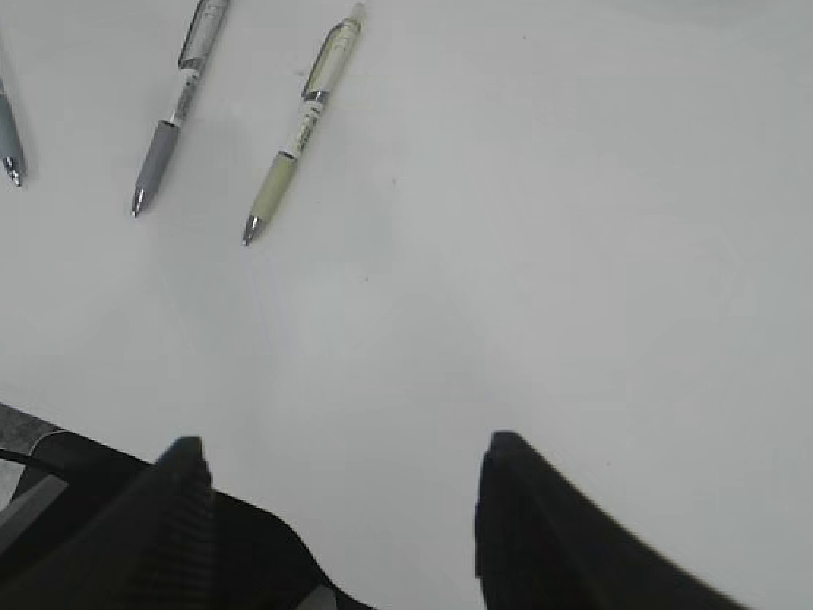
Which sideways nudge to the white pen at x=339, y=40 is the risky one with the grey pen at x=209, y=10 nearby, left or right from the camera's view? left
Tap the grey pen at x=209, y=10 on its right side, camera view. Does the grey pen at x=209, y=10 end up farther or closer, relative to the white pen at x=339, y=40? farther
